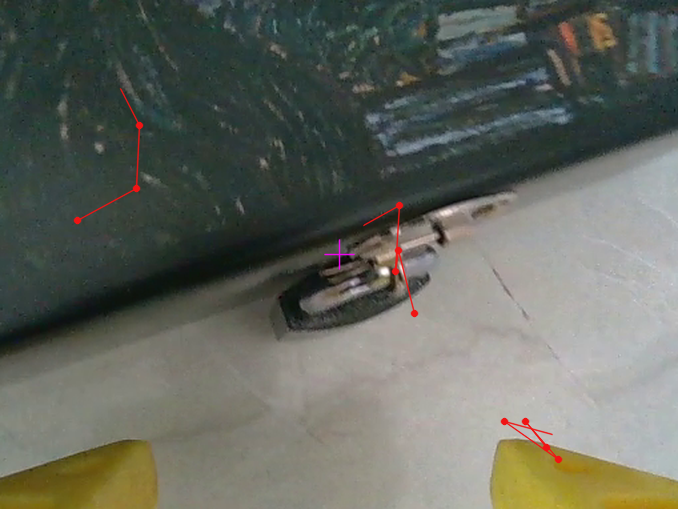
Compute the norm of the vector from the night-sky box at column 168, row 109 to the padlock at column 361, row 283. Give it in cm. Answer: ~4.2 centimeters
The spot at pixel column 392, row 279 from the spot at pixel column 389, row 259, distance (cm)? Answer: ~0.8 centimeters
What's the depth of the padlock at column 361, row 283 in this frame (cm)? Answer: ~8.4 centimeters
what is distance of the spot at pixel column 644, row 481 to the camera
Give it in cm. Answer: ~7.3 centimeters
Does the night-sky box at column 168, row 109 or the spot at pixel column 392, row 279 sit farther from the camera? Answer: the spot at pixel column 392, row 279
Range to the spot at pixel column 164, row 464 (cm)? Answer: ~12.3 centimeters
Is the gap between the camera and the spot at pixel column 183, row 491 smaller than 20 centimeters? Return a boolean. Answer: true
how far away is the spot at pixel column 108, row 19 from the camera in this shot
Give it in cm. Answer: ~5.3 centimeters
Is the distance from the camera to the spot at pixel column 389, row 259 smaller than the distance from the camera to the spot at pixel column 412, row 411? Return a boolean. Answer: true
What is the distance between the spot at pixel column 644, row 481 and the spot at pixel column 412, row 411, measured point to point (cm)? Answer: ~7.1 centimeters
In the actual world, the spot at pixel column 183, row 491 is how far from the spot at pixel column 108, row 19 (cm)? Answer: ~10.8 centimeters
